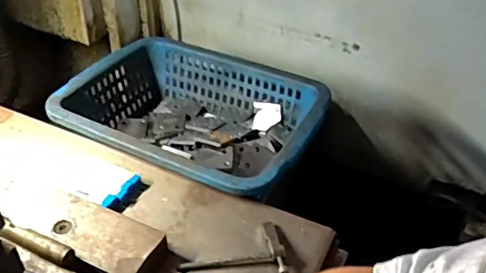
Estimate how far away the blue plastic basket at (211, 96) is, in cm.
71.0
